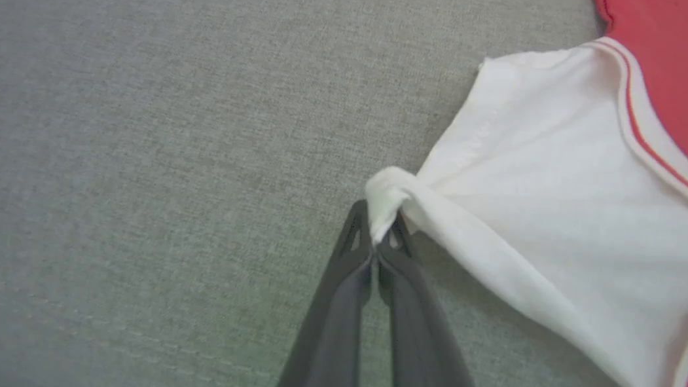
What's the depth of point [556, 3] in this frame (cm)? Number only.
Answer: 18.0
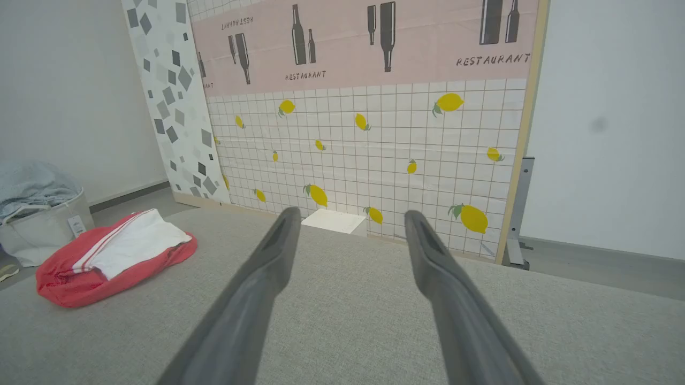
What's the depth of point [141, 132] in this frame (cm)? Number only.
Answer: 184.4
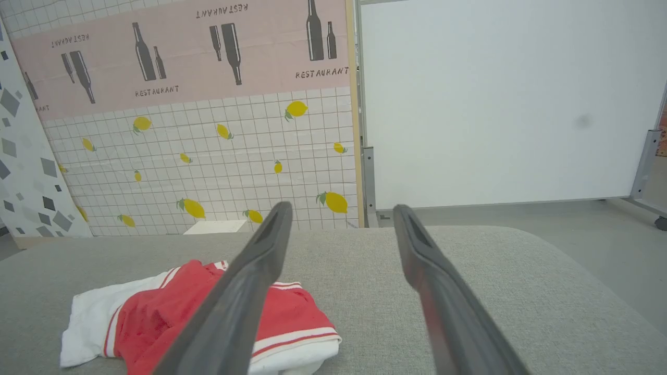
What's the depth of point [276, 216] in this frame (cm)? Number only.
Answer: 10.0
